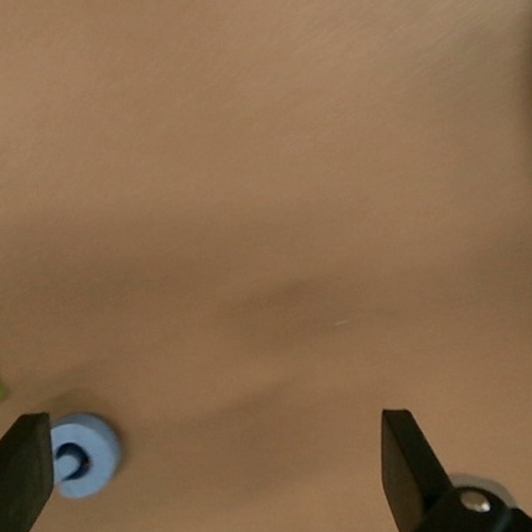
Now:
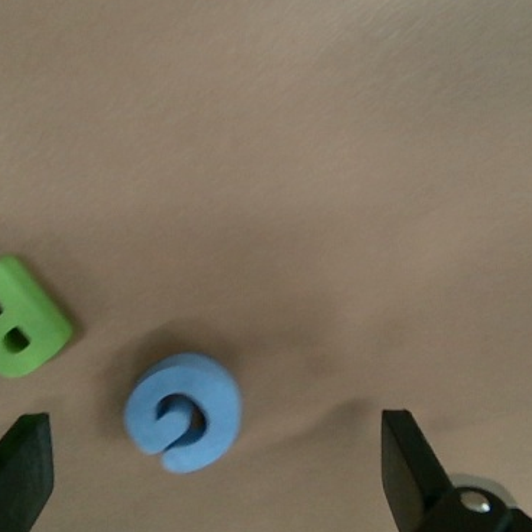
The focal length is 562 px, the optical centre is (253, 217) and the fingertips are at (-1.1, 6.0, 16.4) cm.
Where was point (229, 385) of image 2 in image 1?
[108, 437]
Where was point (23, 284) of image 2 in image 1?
out of view
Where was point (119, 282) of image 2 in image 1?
[34, 360]
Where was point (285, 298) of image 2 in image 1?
[151, 377]
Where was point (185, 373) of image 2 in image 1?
[77, 429]
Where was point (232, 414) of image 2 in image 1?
[109, 458]
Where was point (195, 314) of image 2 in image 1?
[86, 386]
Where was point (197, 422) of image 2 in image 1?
[84, 463]
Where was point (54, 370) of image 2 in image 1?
out of view
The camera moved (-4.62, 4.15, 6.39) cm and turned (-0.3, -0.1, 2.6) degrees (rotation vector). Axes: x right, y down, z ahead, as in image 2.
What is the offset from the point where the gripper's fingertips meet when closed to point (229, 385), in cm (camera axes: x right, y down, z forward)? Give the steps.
Same point in image 1: (108, 437)
Lens distortion: small
Corrected for the turn = (108, 437) rotated by (0.3, 0.1, -2.6) degrees = (119, 440)
Parallax in x = 119 - 229 = -110 px
Pixels from centre = 119 - 253 = -134 px
Depth = (focal length * move right - pixels from centre * move ahead) / parallax = (562 * (-4.62) - (-134) * 6.39) / (-110) = (-2596.44 - (-856.26)) / (-110) = -1740.18 / (-110) = 15.8 cm
Right of the camera = (x - centre x) * depth / focal length = (229 - 253) * 15.8 / 562 = -0.7 cm
Down from the camera = (y - centre y) * depth / focal length = (385 - 217) * 15.8 / 562 = 4.7 cm
Offset = (right, down, depth) - fingertips = (-0.7, 4.7, 15.8) - (-1.1, 6.0, 16.4) = (0.4, -1.3, -0.6) cm
Is that point where the fingertips would close? maybe
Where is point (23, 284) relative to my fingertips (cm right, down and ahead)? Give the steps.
Same point in image 1: out of view, so can't triangulate
Estimated depth: about 15.2 cm
Right of the camera = (x - centre x) * depth / focal length = (23 - 253) * 15.2 / 562 = -6.2 cm
Down from the camera = (y - centre y) * depth / focal length = (284 - 217) * 15.2 / 562 = 1.8 cm
Offset = (right, down, depth) - fingertips = (-6.2, 1.8, 15.2) - (-1.1, 6.0, 16.4) = (-5.1, -4.2, -1.2) cm
Is that point where the fingertips would close? no
